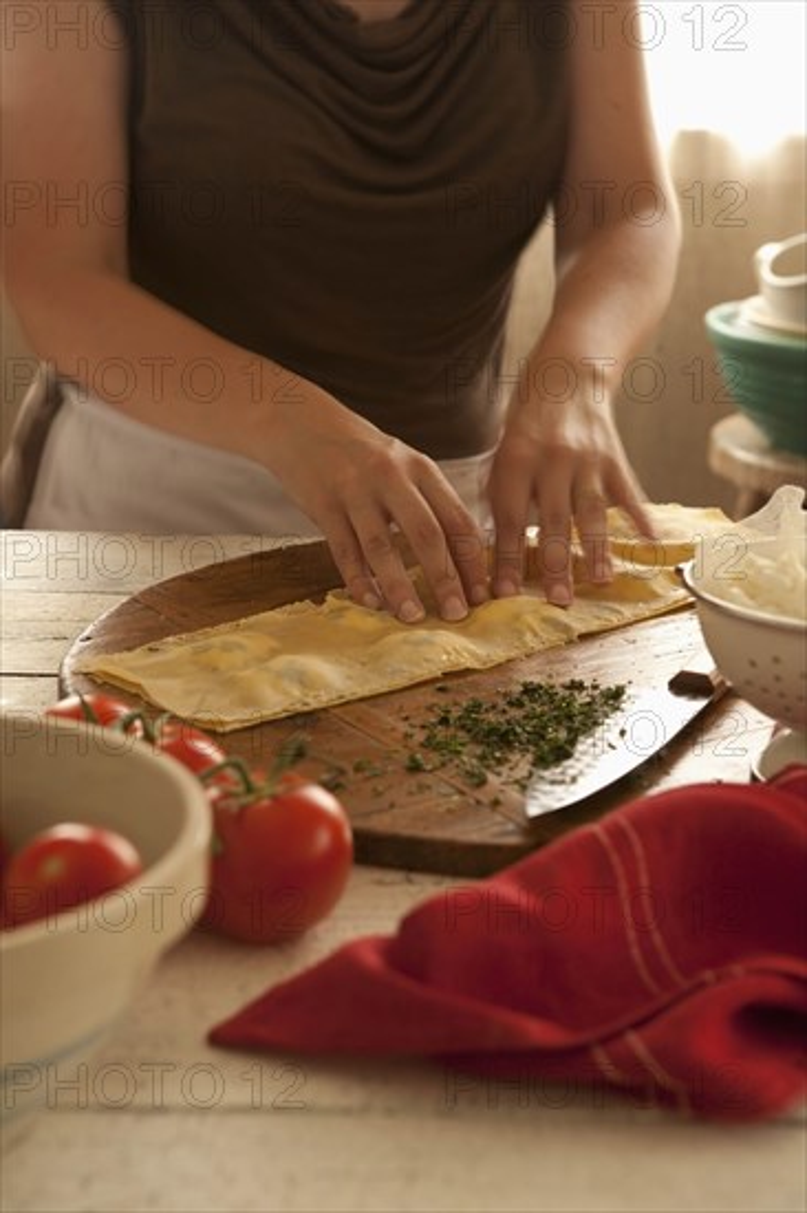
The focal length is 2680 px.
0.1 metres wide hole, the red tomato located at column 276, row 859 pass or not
Yes
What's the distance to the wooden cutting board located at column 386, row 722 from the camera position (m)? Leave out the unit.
1.49
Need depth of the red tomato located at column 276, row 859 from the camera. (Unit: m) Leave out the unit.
1.23
